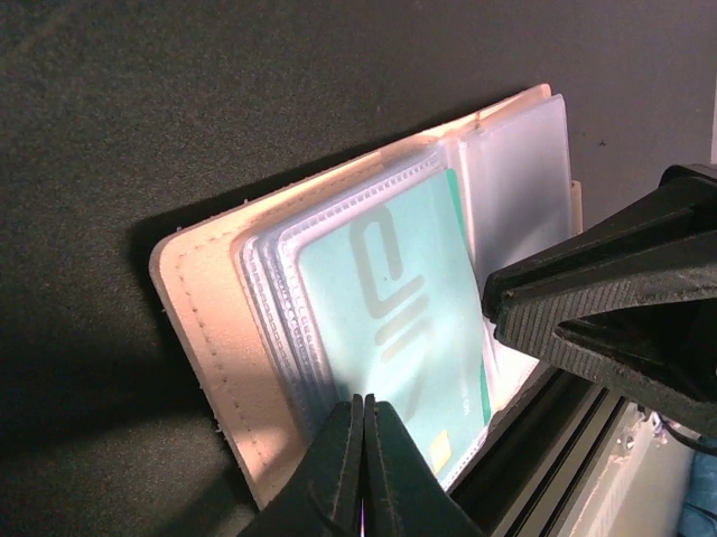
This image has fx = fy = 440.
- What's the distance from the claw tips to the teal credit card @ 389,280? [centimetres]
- roughly 3.2 centimeters
